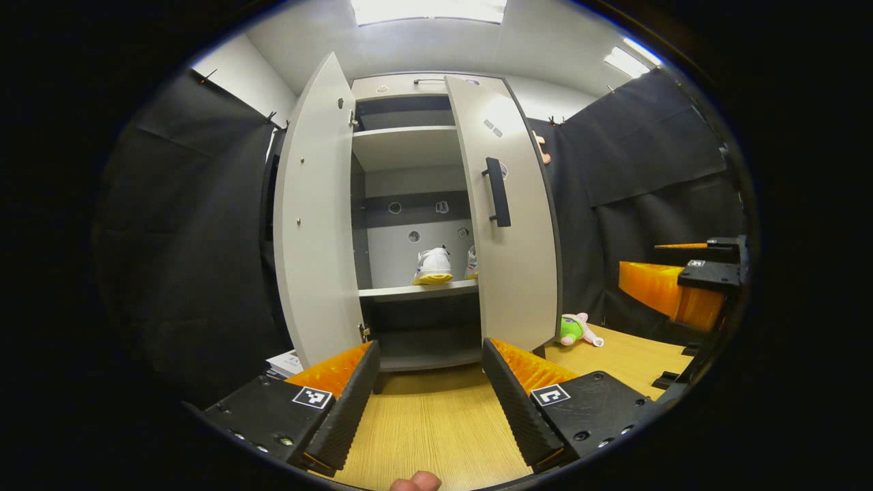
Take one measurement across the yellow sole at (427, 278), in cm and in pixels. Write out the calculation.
Physical size ~ 8.0 cm
Opposite edges: (413, 280), (452, 277)
Apparent size = sqrt((452 - 413)**2 + (280 - 277)**2) = 39 px
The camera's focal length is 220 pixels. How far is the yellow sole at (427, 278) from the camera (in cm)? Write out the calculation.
Depth = focal length * physical size / apparent size = 220 * 8.0 / 39 = 45.1 cm
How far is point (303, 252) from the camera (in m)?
0.224
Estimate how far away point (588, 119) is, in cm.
80.8
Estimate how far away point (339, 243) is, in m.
0.355
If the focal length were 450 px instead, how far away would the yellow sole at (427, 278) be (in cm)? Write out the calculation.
Depth = focal length * physical size / apparent size = 450 * 8.0 / 39 = 92.3 cm
